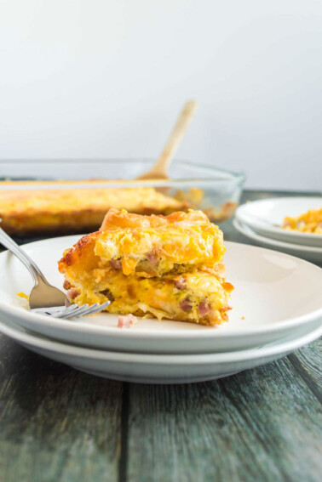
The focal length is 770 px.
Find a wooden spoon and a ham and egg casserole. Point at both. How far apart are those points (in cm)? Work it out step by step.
Wooden spoon: at (172, 144), depth ≈ 94.0 cm
Ham and egg casserole: at (151, 268), depth ≈ 50.7 cm
Difference across the image ≈ 13.8 cm
Depth difference = 94.0 − 50.7 = 43.3 cm
Total distance = √(difference across the image² + depth difference²) = √(13.8² + 43.3²) = 45.4 cm
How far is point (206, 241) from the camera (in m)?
0.508
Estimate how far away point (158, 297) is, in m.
0.500
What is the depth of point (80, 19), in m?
1.284
